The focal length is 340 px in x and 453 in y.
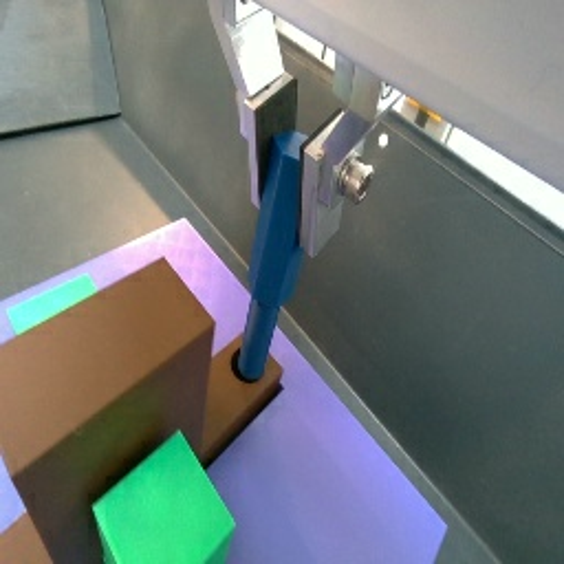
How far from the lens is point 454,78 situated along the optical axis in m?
0.062

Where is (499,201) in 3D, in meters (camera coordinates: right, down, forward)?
(0.137, -0.037, 0.209)

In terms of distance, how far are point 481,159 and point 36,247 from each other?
347 mm

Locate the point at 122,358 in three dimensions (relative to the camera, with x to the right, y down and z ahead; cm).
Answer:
(-4.4, 1.6, 9.8)

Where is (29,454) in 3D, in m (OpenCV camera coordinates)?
(-0.057, 0.030, 0.079)

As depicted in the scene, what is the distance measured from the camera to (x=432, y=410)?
0.246 m

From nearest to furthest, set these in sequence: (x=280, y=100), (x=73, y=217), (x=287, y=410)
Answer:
(x=280, y=100), (x=287, y=410), (x=73, y=217)

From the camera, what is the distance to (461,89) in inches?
2.45

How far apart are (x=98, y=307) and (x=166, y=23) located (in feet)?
1.141

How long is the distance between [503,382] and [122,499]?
0.733ft

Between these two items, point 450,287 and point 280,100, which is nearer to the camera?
point 280,100

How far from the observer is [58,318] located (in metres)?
0.101

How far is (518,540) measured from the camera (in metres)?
0.221

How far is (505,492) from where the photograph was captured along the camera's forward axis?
0.222 meters

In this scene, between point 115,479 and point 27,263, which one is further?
point 27,263

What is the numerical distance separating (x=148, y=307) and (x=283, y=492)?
10.2 centimetres

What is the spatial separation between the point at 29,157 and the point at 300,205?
0.353 m

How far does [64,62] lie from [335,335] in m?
0.394

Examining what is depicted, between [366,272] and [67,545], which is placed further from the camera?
[366,272]

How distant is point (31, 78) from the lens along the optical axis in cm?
38.1

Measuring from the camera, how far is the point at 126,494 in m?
0.102

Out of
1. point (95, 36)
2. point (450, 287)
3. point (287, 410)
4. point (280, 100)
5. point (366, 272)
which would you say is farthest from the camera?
point (95, 36)

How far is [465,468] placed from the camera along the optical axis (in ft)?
0.773
